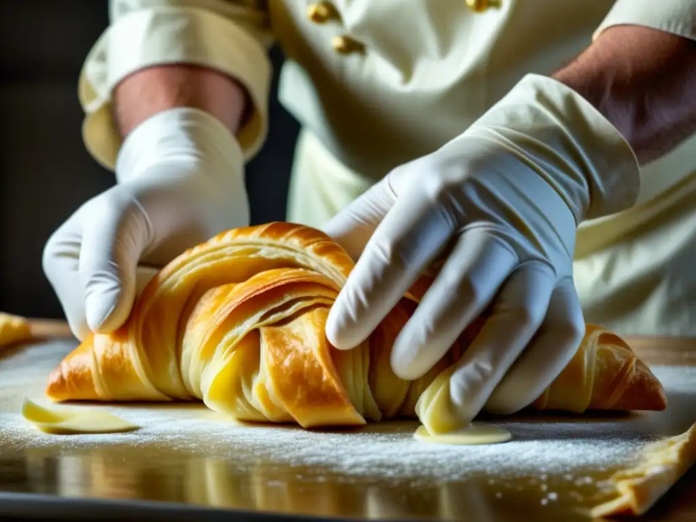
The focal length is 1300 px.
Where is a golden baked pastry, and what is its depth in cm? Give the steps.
Pixel: (285, 348)
Opposite edges: (92, 336), (660, 385)
Size in the image = √((660 − 92)² + (385 − 336)²) = 570 px
Physical size ≈ 28.6 cm
Depth = focal length × physical size ÷ size in the image = 1300 × 28.6 ÷ 570 = 65.2 cm
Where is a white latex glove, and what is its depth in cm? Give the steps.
Pixel: (489, 242)
Opposite edges: (399, 376), (583, 100)
Size in the image = √((583 − 399)² + (376 − 100)²) = 332 px
Physical size ≈ 16.4 cm
Depth = focal length × physical size ÷ size in the image = 1300 × 16.4 ÷ 332 = 64.2 cm
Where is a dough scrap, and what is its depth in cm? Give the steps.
Pixel: (74, 421)
Opposite edges: (22, 413), (138, 427)
Size in the image = √((138 − 22)² + (427 − 413)²) = 117 px
Physical size ≈ 5.6 cm
Depth = focal length × physical size ÷ size in the image = 1300 × 5.6 ÷ 117 = 62.2 cm
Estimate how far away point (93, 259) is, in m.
0.699
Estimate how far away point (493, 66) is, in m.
0.849
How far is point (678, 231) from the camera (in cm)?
84.7
